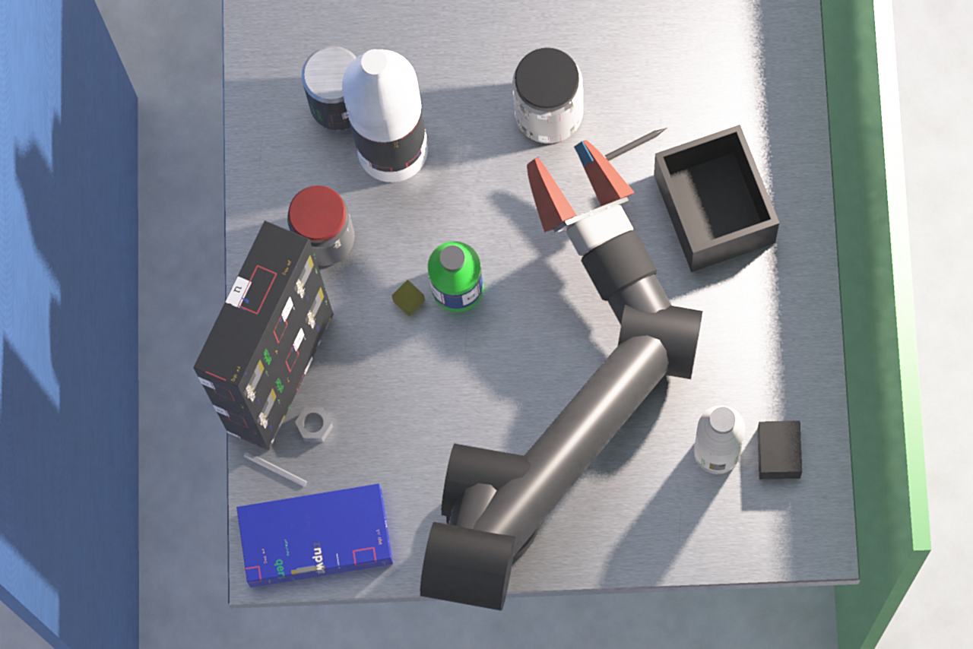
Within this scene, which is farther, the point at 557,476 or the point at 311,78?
the point at 311,78

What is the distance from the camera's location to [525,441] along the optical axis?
359.5cm

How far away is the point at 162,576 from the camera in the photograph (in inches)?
172.59

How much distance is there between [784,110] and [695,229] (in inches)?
7.53

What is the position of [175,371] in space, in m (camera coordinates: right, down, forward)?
(-0.468, 0.071, 4.465)

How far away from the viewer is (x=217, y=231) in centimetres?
452.1

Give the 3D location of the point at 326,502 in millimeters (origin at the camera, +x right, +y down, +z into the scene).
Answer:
(-191, 213, 3544)

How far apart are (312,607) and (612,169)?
1061mm

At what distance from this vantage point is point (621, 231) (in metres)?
3.545

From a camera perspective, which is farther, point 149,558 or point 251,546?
point 149,558

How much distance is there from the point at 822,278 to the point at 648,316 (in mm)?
260

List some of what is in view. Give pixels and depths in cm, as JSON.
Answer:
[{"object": "jar", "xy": [322, 223], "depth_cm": 356.5}]

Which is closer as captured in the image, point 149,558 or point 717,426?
point 717,426

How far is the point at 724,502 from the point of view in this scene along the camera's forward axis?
11.703 feet

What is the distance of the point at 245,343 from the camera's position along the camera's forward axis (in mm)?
3309

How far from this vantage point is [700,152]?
3.631 meters

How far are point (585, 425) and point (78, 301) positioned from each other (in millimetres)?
860

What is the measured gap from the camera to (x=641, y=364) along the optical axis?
3.471 m
